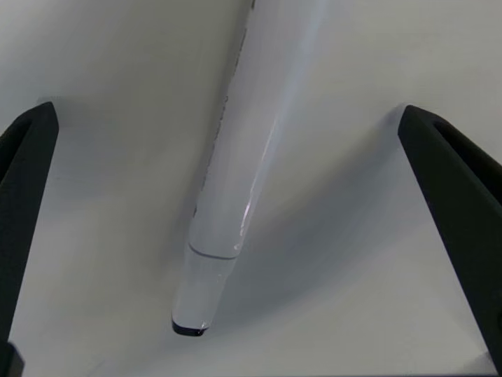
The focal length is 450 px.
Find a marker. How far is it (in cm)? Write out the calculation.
Position in the image: (253, 114)
Endpoints: (225, 96), (288, 114)
Apparent size = √((288 - 225)² + (114 - 96)²) = 66 px
True size ≈ 1.7 cm
Distance = focal length × true size / apparent size = 450 × 1.7 / 66 = 11.6 cm
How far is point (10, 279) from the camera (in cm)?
8.6
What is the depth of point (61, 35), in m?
0.119
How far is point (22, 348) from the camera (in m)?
0.170
